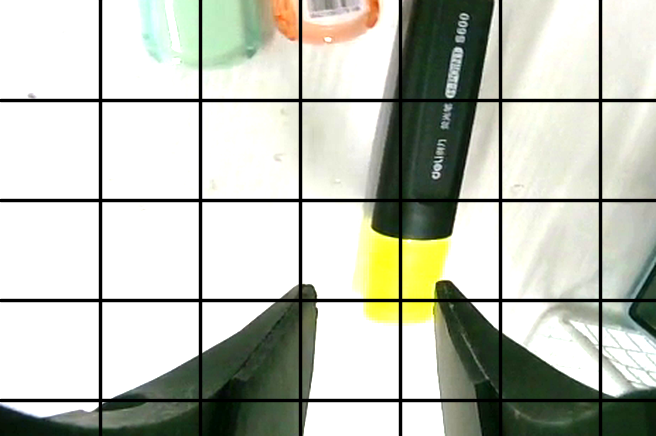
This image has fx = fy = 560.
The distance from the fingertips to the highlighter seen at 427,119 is 2 in.
